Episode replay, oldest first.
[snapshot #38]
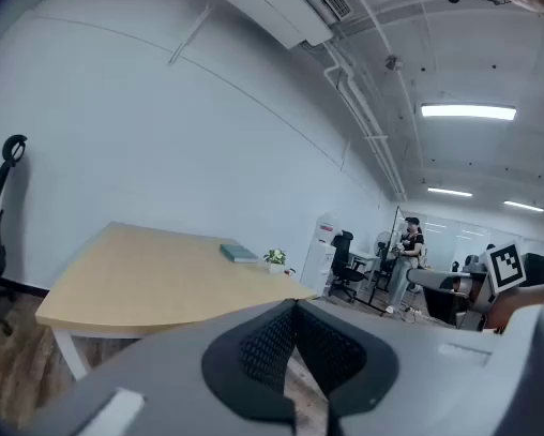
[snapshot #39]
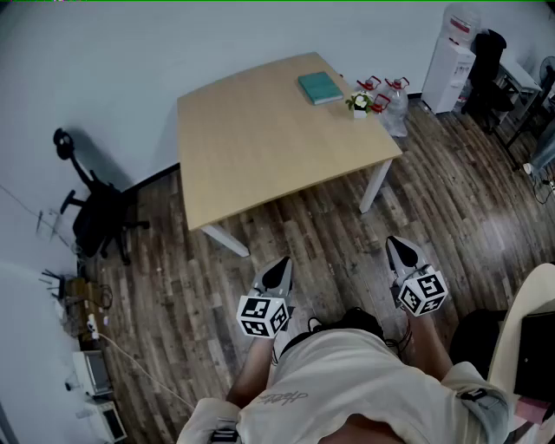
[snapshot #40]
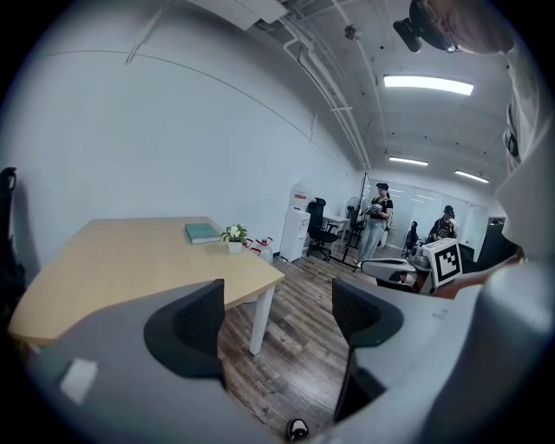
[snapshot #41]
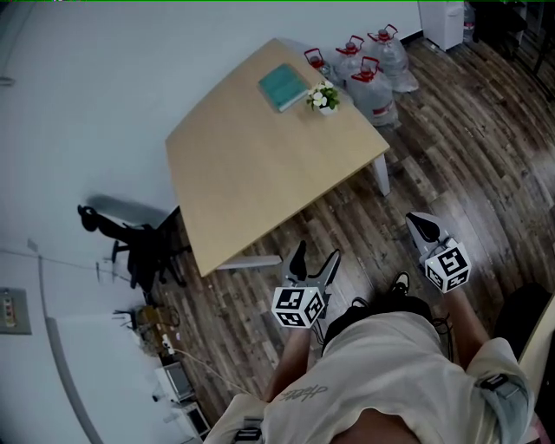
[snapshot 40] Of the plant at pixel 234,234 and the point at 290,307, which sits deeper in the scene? Ranking the plant at pixel 234,234 and the point at 290,307 by depth, the farther comes out as the point at 290,307.
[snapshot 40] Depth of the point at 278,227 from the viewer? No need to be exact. The distance from the camera to the point at 278,227 is 2.1 m.
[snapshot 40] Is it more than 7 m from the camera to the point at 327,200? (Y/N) N
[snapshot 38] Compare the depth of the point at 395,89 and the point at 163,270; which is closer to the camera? Between the point at 395,89 and the point at 163,270, the one that comes first in depth is the point at 163,270.
